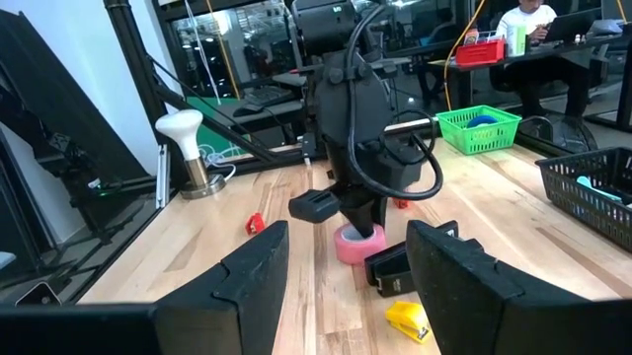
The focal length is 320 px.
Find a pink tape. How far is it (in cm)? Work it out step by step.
Position in the image: (356, 248)
Edge pixels: (335, 244), (385, 244)
Span in the image = 385 - 335 = 50 px
Physical span: about 6.0 cm
Distance = focal length * physical span / span in the image = 320 * 6.0 / 50 = 38.4 cm
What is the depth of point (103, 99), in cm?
239.4
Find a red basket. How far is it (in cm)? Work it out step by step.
Position in the image: (481, 53)
Edge pixels: (456, 58), (503, 49)
Span in the image = sqrt((503 - 456)^2 + (58 - 49)^2) = 48 px
Physical span: about 31.3 cm
Distance = focal length * physical span / span in the image = 320 * 31.3 / 48 = 208.7 cm
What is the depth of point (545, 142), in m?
0.556
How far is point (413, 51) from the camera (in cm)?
333.0
